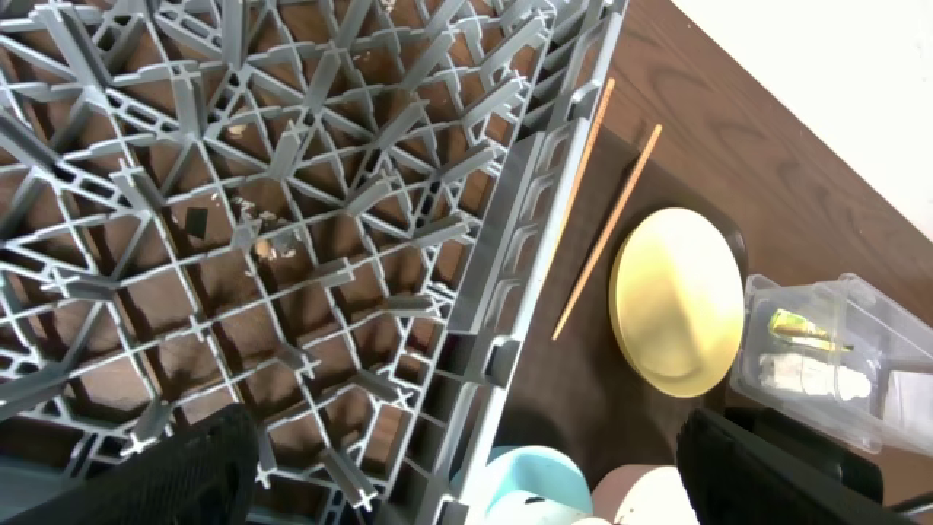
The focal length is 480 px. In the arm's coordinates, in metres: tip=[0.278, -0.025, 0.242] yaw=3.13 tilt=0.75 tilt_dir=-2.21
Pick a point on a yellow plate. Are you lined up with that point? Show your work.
Yellow plate: at (675, 286)
Where the gripper would land, going straight down: (308, 365)
Gap right in the picture ≈ 0.370 m
Gap up in the picture ≈ 0.061 m
Picture right, in the arm's axes = (cos(yaw), sin(yaw)) = (cos(3.13), sin(3.13)) = (-1.000, 0.012)
Picture up, in the arm's axes = (-sin(yaw), cos(yaw)) = (-0.012, -1.000)
Move = gap right * picture right + gap up * picture up = 0.370 * (-1.000, 0.012) + 0.061 * (-0.012, -1.000) = (-0.371, -0.057) m
Goal = tip + move = (0.278, -0.025) + (-0.371, -0.057) = (-0.093, -0.082) m
Length of the move = sqrt((-0.371)^2 + (-0.057)^2) = 0.375 m
Lined up (within 0.02 m)? 0.375 >= 0.02, so no
